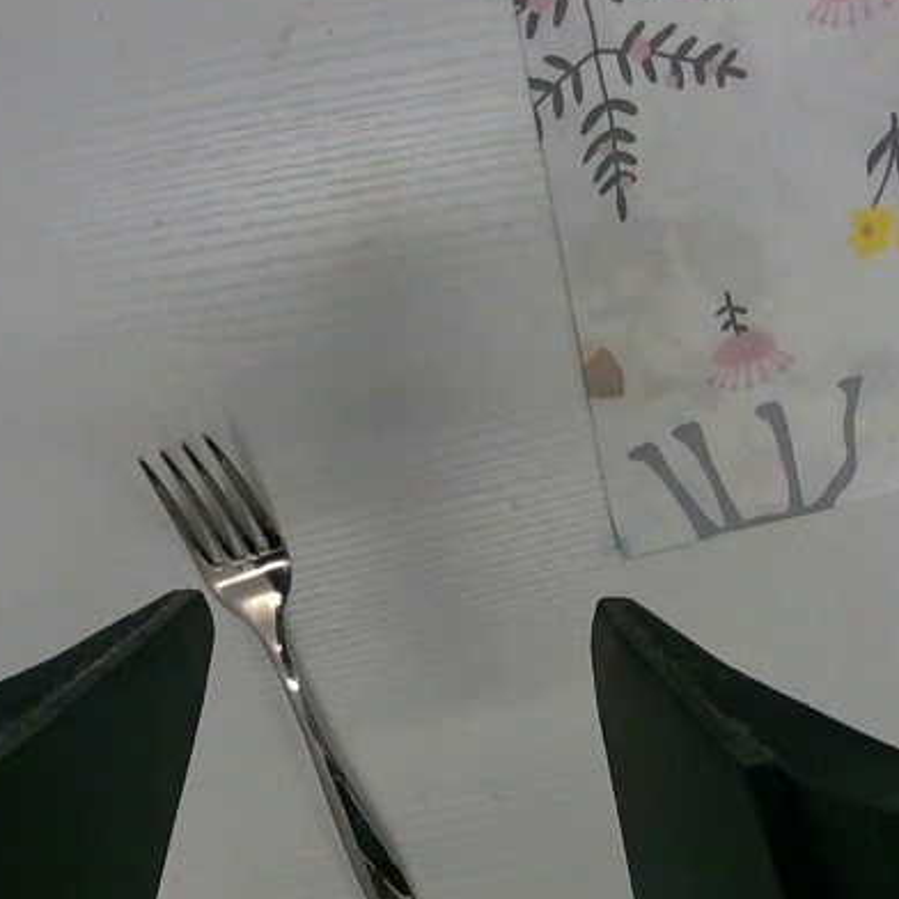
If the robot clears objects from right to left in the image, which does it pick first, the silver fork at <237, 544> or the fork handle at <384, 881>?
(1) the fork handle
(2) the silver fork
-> (1)
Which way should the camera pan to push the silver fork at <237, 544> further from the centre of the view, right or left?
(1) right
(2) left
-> (1)
